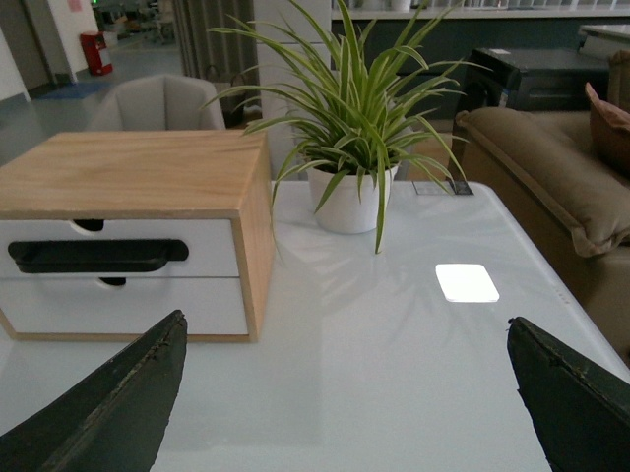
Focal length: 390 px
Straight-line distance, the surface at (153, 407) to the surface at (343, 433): 40.2 centimetres.
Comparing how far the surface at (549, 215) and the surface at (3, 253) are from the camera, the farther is the surface at (549, 215).
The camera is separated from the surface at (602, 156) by 131.0 centimetres.
